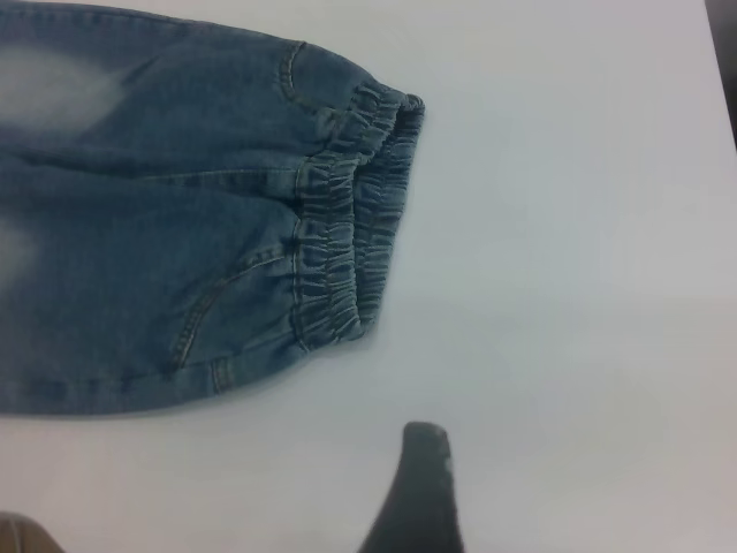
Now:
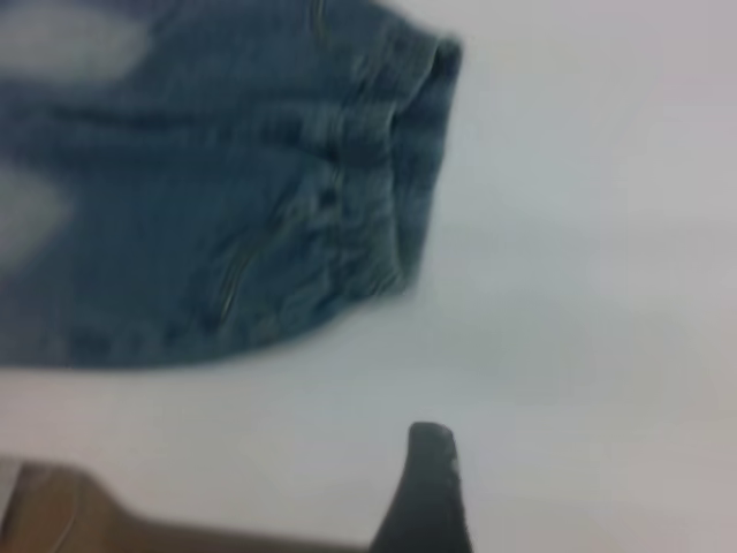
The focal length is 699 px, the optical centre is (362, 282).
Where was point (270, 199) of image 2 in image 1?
[233, 246]
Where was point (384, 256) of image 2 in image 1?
[343, 303]
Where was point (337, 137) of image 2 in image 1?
[302, 189]
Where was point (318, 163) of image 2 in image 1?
[282, 212]
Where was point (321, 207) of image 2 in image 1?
[284, 255]
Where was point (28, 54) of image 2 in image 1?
[1, 101]
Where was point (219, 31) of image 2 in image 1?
[190, 84]
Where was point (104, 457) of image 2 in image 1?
[54, 504]
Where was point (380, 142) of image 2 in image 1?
[343, 193]
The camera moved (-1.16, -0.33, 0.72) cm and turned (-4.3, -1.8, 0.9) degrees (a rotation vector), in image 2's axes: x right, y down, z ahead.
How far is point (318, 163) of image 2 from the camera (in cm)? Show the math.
Match in image 1: (282, 212)
Lens distortion: small
Corrected for the turn = (282, 212) rotated by (4.3, 1.8, -0.9) degrees = (302, 160)
Shift in x = 302 - 318 = -16 px
Pixels from centre = 302 - 362 = -60 px
Depth = (focal length × move right - pixels from centre × move ahead) / shift = (699 × (-1.16) - (-60) × 0.72) / (-16) = (-810.84 - (-43.2)) / (-16) = -767.64 / (-16) = 48.0 cm
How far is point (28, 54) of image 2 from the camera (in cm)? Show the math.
Match in image 1: (1, 101)
Lens distortion: small
Corrected for the turn = (1, 101) rotated by (4.3, 1.8, -0.9) degrees = (18, 53)
Shift in x = 18 - 28 = -10 px
Pixels from centre = 18 - 362 = -344 px
Depth = (focal length × move right - pixels from centre × move ahead) / shift = (699 × (-1.16) - (-344) × 0.72) / (-10) = (-810.84 - (-247.68)) / (-10) = -563.16 / (-10) = 56.3 cm
